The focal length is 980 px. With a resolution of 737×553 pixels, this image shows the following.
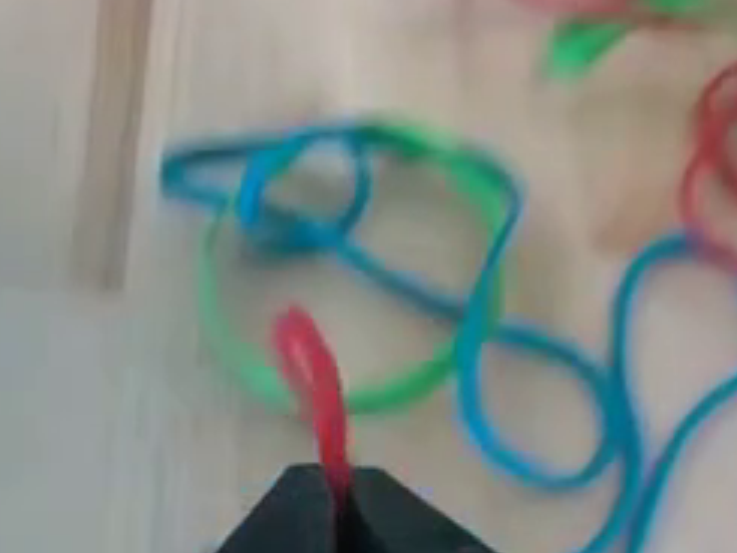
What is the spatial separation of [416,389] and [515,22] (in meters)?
0.093

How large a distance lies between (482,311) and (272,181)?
4.8cm

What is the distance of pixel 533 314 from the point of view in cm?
18.4

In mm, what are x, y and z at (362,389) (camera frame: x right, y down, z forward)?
(-1, 20, 171)

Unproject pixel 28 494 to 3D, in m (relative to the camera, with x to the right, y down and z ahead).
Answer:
(-0.056, 0.036, 0.152)

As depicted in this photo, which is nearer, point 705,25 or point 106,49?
point 106,49

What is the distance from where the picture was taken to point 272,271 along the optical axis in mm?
180

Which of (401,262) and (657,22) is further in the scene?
(657,22)

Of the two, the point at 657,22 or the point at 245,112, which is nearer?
the point at 245,112

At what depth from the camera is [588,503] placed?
166 millimetres

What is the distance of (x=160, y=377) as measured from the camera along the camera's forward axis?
16.7 cm

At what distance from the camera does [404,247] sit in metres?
0.187

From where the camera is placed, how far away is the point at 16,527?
0.150 m

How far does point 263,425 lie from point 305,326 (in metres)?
0.019

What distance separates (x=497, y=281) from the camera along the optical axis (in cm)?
18.4

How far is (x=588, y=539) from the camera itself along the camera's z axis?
6.40 inches

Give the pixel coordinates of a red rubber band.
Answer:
(311,392)
